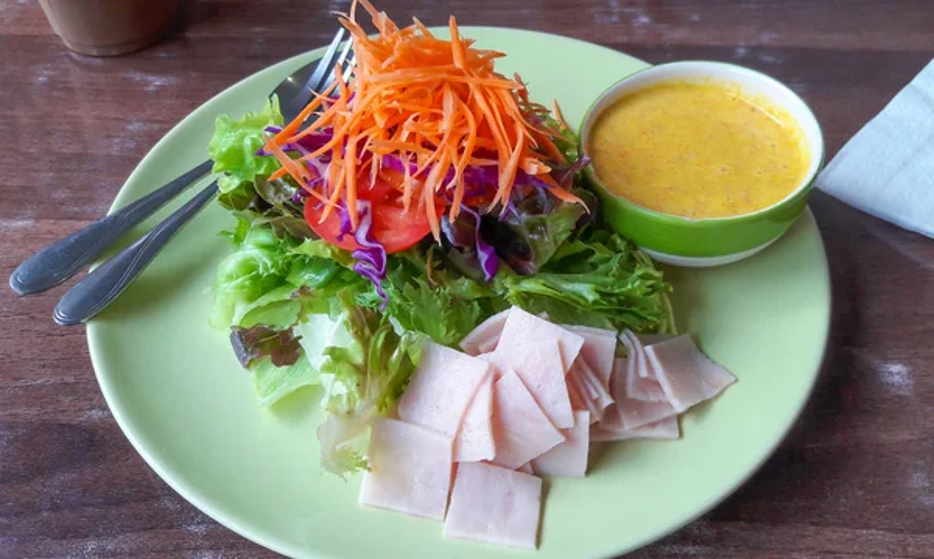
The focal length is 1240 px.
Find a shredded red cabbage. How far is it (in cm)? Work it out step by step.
Pixel: (368, 248)
Edges: (357, 203), (385, 309)
Span in pixels = sqrt((385 - 357)^2 + (309 - 203)^2) = 110 px
Physical span: about 4.0 cm
Distance = focal length * physical span / span in pixels = 1240 * 4.0 / 110 = 45.1 cm
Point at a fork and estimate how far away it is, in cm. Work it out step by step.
Pixel: (147, 206)
Edges: (19, 293), (349, 47)
Span in pixels = sqrt((349 - 19)^2 + (293 - 47)^2) = 412 px
Physical span: about 15.9 cm
Distance = focal length * physical span / span in pixels = 1240 * 15.9 / 412 = 47.9 cm
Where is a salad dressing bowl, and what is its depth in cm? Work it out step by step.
Pixel: (705, 229)
Edges: (665, 260), (755, 73)
Span in pixels = sqrt((755 - 665)^2 + (260 - 73)^2) = 208 px
Physical span: about 7.7 cm
Distance = focal length * physical span / span in pixels = 1240 * 7.7 / 208 = 45.9 cm
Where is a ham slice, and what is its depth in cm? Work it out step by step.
Pixel: (407, 469)
Edges: (385, 419), (431, 519)
Span in pixels = sqrt((431 - 385)^2 + (519 - 419)^2) = 110 px
Physical span: about 3.7 cm
Distance = focal length * physical span / span in pixels = 1240 * 3.7 / 110 = 41.7 cm
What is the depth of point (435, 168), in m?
0.44
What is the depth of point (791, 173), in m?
0.47
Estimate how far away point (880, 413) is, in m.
0.45
